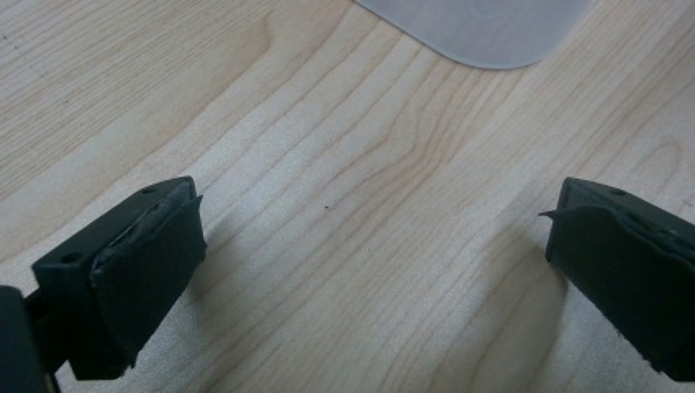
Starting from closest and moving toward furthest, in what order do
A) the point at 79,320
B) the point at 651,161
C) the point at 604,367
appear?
the point at 79,320 → the point at 604,367 → the point at 651,161

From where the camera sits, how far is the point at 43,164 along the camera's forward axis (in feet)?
0.348

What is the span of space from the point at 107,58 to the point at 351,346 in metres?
0.124

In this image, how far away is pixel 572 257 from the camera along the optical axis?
0.079 metres

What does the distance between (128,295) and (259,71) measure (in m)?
0.085

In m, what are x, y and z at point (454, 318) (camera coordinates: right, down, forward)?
(0.027, 0.031, 0.090)

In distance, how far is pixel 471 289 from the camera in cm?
9.2

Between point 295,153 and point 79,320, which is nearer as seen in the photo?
point 79,320

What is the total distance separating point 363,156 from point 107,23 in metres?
0.107

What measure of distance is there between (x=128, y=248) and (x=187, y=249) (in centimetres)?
1.9

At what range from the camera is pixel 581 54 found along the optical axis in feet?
0.404

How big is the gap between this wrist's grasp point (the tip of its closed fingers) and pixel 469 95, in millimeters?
46

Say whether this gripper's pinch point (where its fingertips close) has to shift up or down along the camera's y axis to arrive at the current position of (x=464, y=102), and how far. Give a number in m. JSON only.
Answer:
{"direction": "up", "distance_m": 0.033}

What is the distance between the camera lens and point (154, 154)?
108 mm

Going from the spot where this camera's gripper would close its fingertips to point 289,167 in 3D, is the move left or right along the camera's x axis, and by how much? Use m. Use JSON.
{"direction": "left", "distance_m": 0.027}

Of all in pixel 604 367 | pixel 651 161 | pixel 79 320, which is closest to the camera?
pixel 79 320

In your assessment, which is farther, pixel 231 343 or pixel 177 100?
pixel 177 100

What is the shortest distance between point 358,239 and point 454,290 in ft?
0.093

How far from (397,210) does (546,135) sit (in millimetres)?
54

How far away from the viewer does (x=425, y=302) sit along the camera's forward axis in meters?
0.091

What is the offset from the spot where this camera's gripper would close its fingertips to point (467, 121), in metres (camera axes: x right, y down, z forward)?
(0.028, -0.026, 0.001)

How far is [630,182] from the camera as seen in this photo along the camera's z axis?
104mm

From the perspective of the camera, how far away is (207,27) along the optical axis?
0.418 feet

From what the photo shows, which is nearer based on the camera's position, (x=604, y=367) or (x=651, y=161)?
(x=604, y=367)

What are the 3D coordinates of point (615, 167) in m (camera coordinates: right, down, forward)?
(0.081, -0.009, 0.106)

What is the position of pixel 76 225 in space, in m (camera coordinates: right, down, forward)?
(-0.076, 0.008, 0.099)

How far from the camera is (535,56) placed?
12.2 cm
